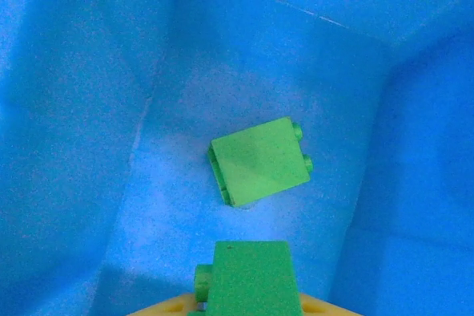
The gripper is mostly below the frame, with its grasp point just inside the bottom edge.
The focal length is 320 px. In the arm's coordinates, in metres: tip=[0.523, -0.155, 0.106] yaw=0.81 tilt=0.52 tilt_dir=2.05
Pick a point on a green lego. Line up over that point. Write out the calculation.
Green lego: pixel (251, 309)
Where the gripper would land: (242, 311)
Offset right in the picture ≈ -0.004 m
Offset up in the picture ≈ 0.010 m
Picture right, in the arm's axes = (cos(yaw), sin(yaw)) = (cos(0.81), sin(0.81)) = (0.689, 0.724)
Picture up, in the arm's axes = (-sin(yaw), cos(yaw)) = (-0.724, 0.689)
Move = offset right * picture right + offset up * picture up = -0.004 * (0.689, 0.724) + 0.010 * (-0.724, 0.689) = (-0.010, 0.004) m
New position = tip + move = (0.523, -0.155) + (-0.010, 0.004) = (0.513, -0.151) m
Distance to move = sqrt((-0.010)^2 + 0.004^2) = 0.011 m
Lined up to begin with (within 0.02 m)? 0.011 < 0.02, so yes
